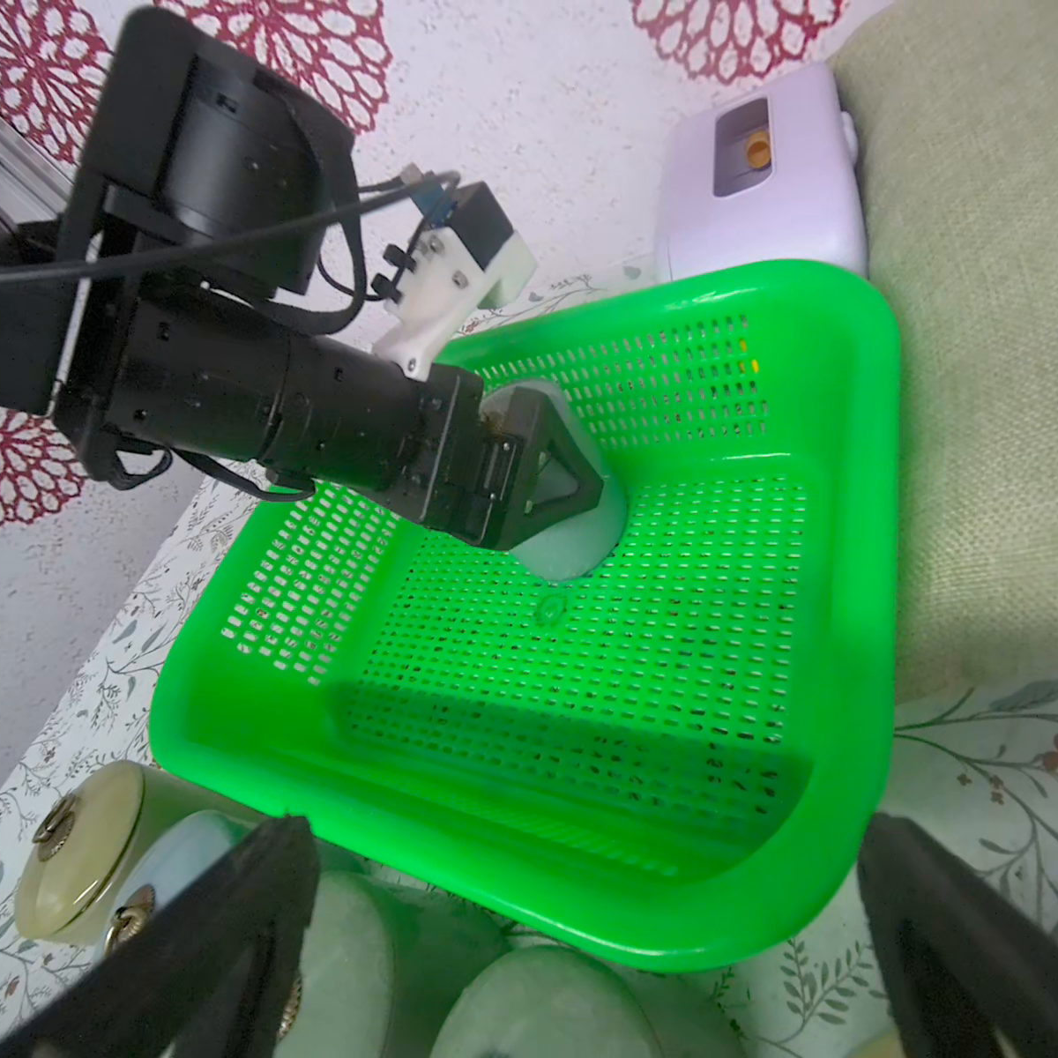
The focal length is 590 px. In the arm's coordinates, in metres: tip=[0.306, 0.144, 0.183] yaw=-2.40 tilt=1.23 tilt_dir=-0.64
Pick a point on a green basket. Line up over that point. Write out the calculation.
Green basket: at (607, 747)
Going straight down, the gripper lands at: (735, 932)
Gap right in the image ~ -0.080 m
Gap up in the image ~ 0.090 m
Image right, in the arm's axes = (cos(yaw), sin(yaw)) = (cos(-2.40), sin(-2.40)) = (-0.737, -0.675)
Image up, in the arm's axes = (-sin(yaw), cos(yaw)) = (0.675, -0.737)
Move = gap right * image right + gap up * image up = -0.080 * (-0.737, -0.675) + 0.090 * (0.675, -0.737) = (0.120, -0.012) m
Target = tip + move = (0.306, 0.144) + (0.120, -0.012) = (0.426, 0.132) m
Length of the move = sqrt(0.120**2 + (-0.012)**2) = 0.121 m
Lined up before the move (within 0.02 m)? 0.121 >= 0.02, so no
